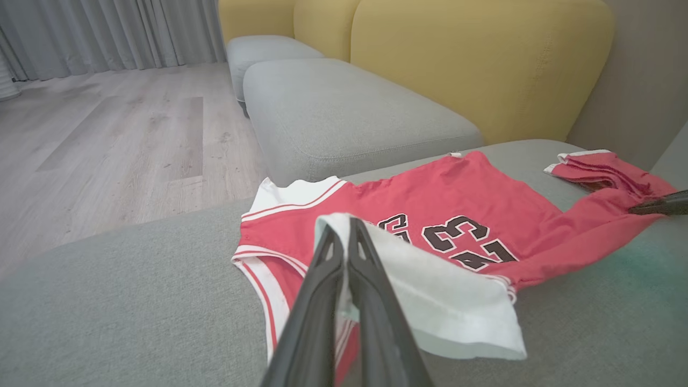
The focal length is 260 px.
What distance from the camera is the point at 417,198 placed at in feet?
1.236

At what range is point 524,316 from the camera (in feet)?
0.789

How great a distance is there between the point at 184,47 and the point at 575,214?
365.8cm

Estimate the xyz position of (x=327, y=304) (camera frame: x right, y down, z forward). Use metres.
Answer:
(-0.004, 0.026, 0.069)

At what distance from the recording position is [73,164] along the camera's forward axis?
1.160 metres

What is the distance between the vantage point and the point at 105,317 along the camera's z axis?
235 mm

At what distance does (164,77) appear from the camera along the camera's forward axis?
96.12 inches

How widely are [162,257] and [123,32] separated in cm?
350.0

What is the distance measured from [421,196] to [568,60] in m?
0.624

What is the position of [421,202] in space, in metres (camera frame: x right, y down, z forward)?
(0.109, -0.002, 0.367)

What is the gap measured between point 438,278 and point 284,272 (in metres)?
0.187

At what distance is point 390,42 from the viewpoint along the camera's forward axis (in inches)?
45.02

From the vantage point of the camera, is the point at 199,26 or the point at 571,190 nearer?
the point at 571,190

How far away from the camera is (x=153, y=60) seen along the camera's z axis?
2.749 m

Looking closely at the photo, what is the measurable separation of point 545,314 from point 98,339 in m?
0.409

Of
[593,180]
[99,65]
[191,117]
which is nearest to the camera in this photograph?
[593,180]

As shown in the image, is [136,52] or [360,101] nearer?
[360,101]

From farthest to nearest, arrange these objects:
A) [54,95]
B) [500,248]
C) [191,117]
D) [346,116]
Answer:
1. [54,95]
2. [191,117]
3. [346,116]
4. [500,248]

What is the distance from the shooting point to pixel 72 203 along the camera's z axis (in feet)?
3.079

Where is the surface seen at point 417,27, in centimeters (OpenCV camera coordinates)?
(28.2, -66.7, 97.4)

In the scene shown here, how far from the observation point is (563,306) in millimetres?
249

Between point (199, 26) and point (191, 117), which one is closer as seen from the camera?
point (191, 117)

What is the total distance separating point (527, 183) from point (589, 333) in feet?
0.848
